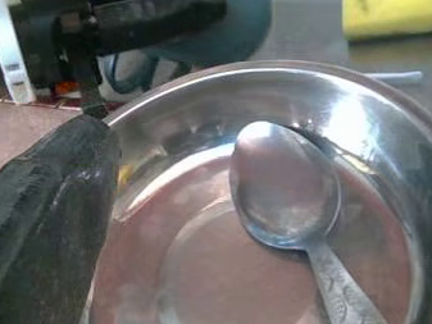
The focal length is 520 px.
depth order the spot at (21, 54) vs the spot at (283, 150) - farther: the spot at (21, 54)
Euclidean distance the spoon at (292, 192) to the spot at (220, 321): 5.1 cm
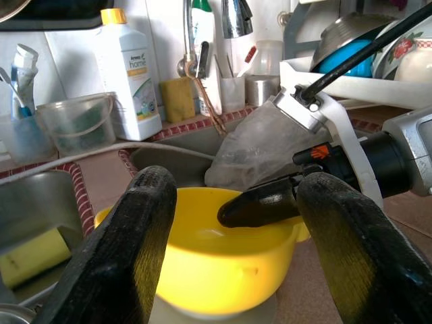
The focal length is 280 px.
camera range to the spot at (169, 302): 15.6 cm
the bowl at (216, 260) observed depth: 13.7 cm
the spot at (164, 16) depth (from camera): 55.8 cm
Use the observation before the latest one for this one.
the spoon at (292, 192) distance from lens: 18.8 cm
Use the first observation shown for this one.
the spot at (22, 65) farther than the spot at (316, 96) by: 4.4 cm
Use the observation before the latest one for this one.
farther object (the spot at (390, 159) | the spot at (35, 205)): the spot at (390, 159)
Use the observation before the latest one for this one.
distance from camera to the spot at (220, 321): 17.6 cm
